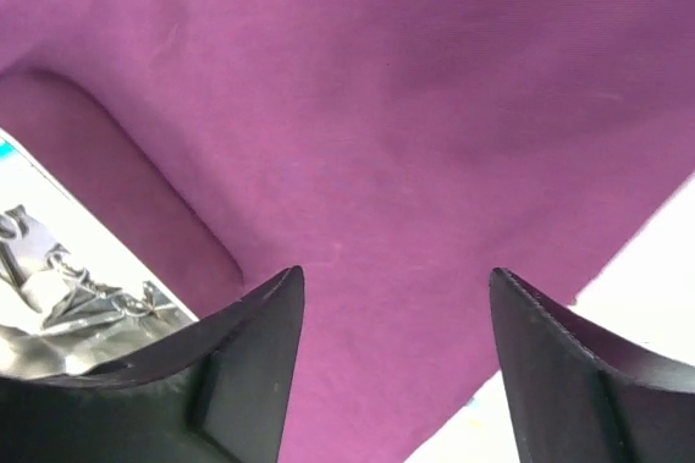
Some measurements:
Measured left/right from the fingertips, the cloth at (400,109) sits one millimetre right.
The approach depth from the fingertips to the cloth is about sixty-two millimetres.
